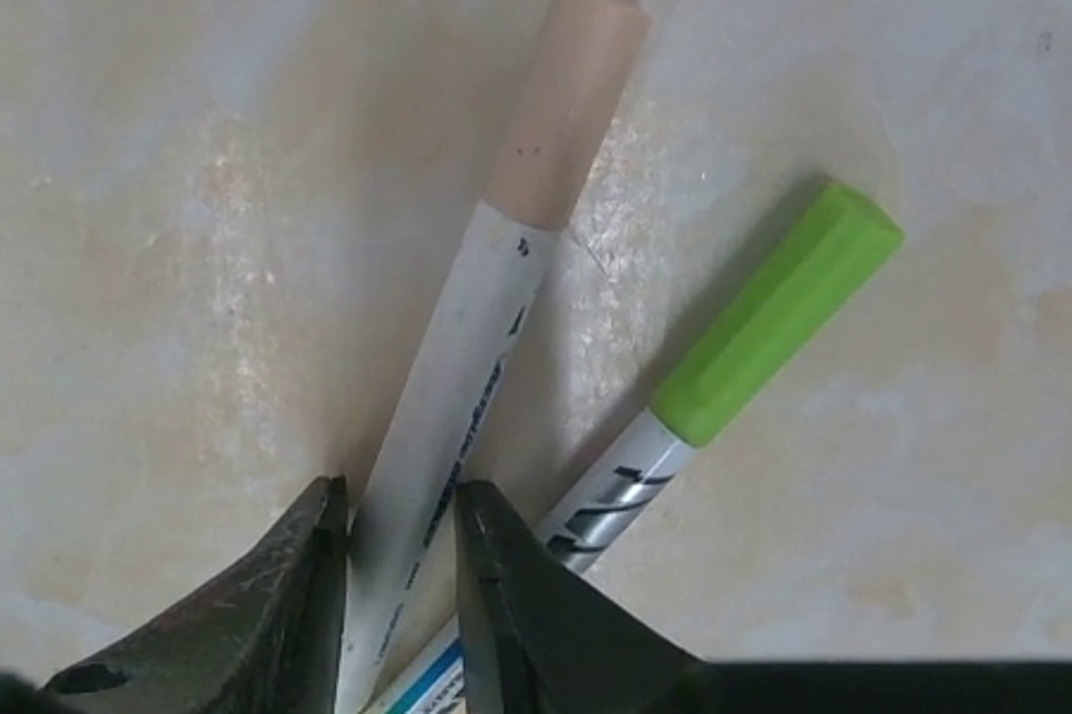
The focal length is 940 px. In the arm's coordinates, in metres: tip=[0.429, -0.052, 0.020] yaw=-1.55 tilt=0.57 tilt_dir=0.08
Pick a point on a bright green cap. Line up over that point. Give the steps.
Bright green cap: pixel (843, 237)
Going straight down, the gripper lands at: (403, 492)
Offset right in the picture ≈ 0.060 m
Offset up in the picture ≈ 0.043 m
Picture right, in the arm's axes = (cos(yaw), sin(yaw)) = (cos(-1.55), sin(-1.55)) = (0.021, -1.000)
Picture up, in the arm's axes = (-sin(yaw), cos(yaw)) = (1.000, 0.021)
Move = offset right * picture right + offset up * picture up = 0.060 * (0.021, -1.000) + 0.043 * (1.000, 0.021) = (0.044, -0.059) m
Goal = tip + move = (0.429, -0.052) + (0.044, -0.059) = (0.473, -0.111) m
Length of the move = sqrt(0.044^2 + (-0.059)^2) = 0.074 m
Lined up before moving (within 0.02 m)? 0.074 >= 0.02, so no
